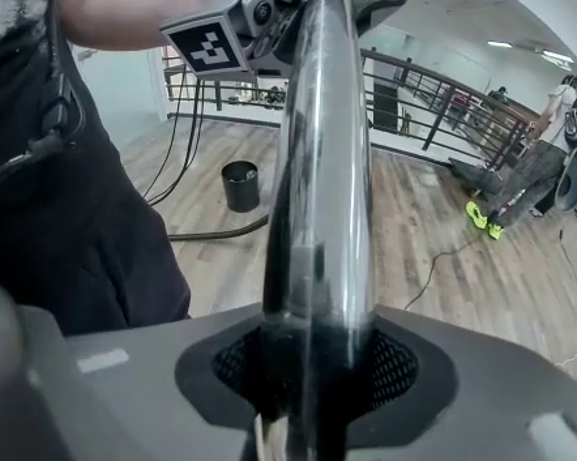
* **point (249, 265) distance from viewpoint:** 102.1 centimeters.
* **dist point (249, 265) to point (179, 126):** 199.5 centimeters.
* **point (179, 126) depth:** 201.0 centimeters.
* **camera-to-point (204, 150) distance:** 169.8 centimeters.
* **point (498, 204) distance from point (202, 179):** 236.2 centimeters.
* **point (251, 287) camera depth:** 94.6 centimeters.
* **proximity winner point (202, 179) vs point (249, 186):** Point (249, 186).
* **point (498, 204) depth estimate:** 105.8 centimeters.
